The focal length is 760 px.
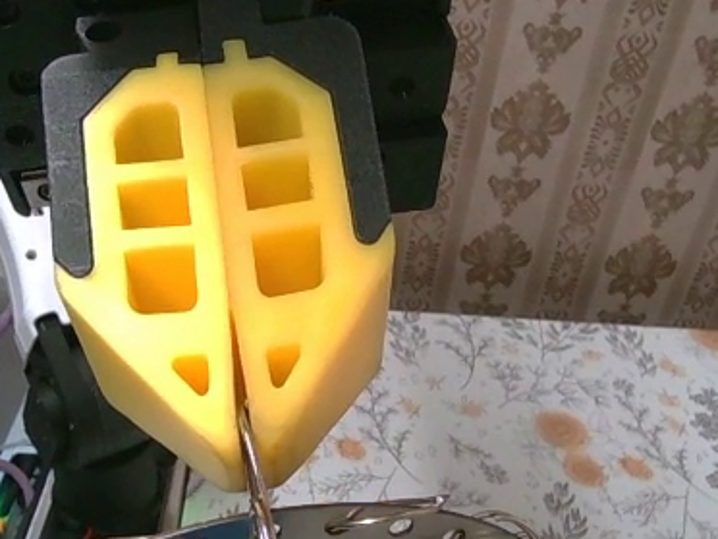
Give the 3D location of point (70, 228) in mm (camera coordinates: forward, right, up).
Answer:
(108, -43, 6)

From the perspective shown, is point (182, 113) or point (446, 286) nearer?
point (182, 113)

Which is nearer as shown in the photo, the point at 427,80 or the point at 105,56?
the point at 105,56

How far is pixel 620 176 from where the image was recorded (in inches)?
28.36

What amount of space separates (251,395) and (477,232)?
25.64 inches

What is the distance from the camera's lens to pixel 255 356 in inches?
4.12

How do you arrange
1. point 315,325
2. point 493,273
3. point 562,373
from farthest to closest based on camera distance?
point 493,273
point 562,373
point 315,325

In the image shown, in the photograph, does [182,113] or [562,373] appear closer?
[182,113]

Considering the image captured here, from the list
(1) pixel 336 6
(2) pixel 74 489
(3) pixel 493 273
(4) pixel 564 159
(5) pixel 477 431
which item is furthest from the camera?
(3) pixel 493 273

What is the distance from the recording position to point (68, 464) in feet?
1.203

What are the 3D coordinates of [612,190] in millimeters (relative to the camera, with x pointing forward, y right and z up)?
(727, 229, 71)

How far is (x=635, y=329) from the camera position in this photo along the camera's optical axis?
2.335ft

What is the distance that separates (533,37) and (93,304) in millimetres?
604

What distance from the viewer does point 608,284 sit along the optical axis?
783 mm

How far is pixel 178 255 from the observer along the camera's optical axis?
109 mm

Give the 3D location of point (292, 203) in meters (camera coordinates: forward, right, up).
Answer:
(0.113, -0.010, 0.010)

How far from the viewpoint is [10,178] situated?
6.12 inches

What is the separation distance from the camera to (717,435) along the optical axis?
59.8 centimetres

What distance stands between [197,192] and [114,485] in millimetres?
336

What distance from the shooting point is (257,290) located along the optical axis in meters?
0.108

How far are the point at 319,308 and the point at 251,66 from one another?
0.041 metres

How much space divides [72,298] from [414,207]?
96 mm

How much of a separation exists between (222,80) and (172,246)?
0.029 meters
